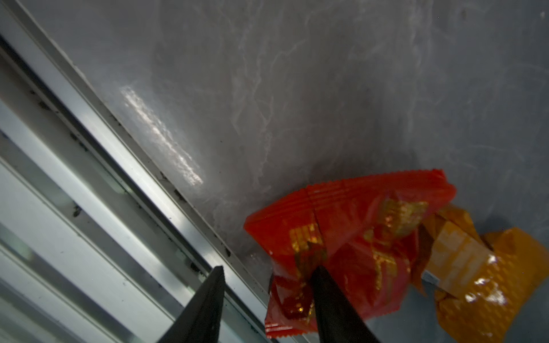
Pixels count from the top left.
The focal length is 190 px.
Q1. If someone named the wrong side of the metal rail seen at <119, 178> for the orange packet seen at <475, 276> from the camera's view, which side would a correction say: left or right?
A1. right

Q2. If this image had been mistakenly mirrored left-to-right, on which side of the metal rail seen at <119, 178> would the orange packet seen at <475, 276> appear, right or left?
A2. left

